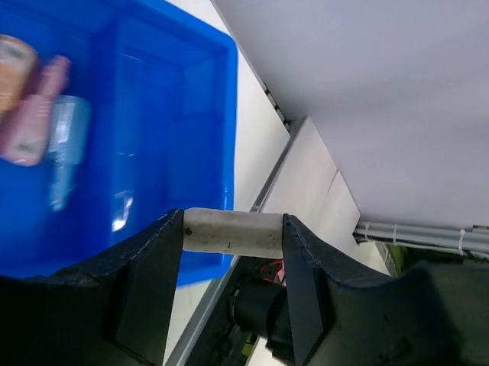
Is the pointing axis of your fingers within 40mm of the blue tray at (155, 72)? no
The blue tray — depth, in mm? 284mm
